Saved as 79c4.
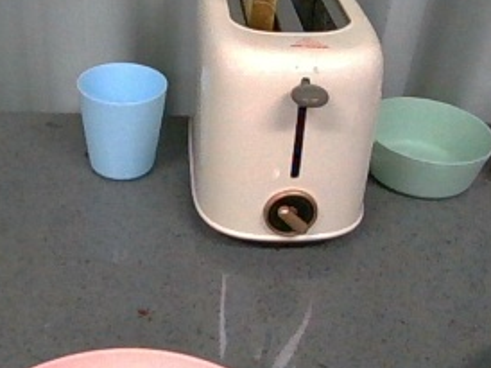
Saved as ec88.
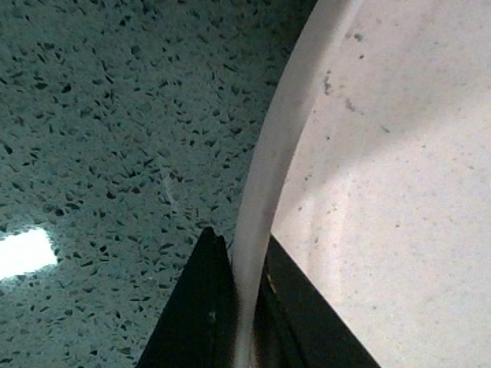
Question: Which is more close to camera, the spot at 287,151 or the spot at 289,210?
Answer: the spot at 287,151

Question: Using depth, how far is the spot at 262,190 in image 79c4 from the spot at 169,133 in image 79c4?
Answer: around 21.3 centimetres

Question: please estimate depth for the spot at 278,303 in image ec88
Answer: around 8.0 centimetres

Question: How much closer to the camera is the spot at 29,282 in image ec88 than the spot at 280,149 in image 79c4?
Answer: 36.4 centimetres

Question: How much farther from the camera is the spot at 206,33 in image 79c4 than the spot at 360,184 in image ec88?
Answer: 39.9 centimetres

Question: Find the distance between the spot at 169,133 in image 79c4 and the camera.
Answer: around 71.5 centimetres

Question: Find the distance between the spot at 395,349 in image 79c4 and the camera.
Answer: around 49.3 centimetres

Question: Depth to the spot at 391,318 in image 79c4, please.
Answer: around 51.8 centimetres

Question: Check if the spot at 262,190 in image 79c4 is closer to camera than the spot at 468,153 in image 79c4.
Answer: yes

